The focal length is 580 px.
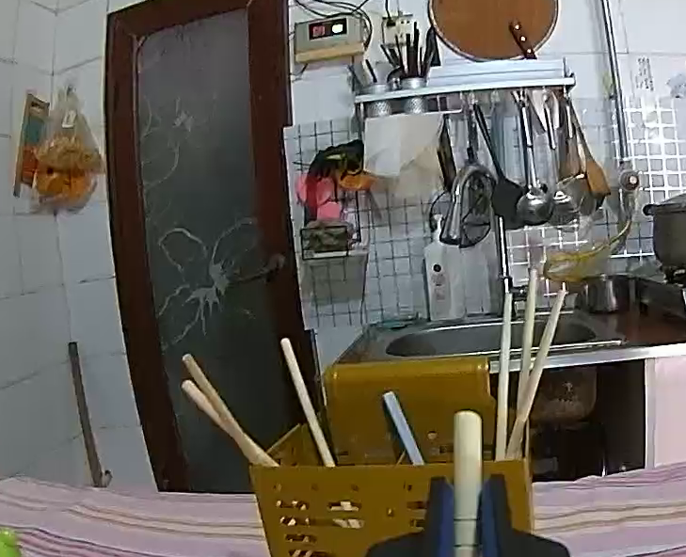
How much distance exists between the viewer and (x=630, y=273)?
1422 mm

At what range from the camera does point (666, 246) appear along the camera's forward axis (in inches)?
45.94

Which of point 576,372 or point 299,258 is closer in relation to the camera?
point 576,372

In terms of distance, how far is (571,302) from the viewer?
1.484 meters

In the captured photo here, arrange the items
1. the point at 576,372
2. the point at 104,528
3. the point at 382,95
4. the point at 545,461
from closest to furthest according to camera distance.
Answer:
1. the point at 104,528
2. the point at 576,372
3. the point at 545,461
4. the point at 382,95

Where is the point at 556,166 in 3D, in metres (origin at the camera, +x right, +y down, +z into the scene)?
(0.559, -0.311, 1.459)

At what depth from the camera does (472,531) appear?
11.0 cm

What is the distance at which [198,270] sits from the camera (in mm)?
1777

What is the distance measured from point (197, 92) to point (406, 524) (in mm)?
1698

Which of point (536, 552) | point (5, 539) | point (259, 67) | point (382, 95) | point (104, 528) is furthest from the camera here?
point (259, 67)

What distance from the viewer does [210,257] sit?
1764mm

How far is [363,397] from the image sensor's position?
361 millimetres

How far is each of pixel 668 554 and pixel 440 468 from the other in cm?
20.1

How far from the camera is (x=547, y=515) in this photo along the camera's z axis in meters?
0.412

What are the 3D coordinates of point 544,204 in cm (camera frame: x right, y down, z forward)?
(50.7, -19.6, 141.3)

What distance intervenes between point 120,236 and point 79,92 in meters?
0.540

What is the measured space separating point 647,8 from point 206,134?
1.386 metres

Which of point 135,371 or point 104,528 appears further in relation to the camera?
point 135,371

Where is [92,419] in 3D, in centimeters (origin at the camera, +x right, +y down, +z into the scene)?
(-90.7, 46.3, 188.3)

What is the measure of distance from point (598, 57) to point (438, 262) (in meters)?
0.764

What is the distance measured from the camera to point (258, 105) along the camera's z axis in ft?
5.515

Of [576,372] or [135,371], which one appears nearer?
[576,372]

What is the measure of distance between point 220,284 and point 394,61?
829mm
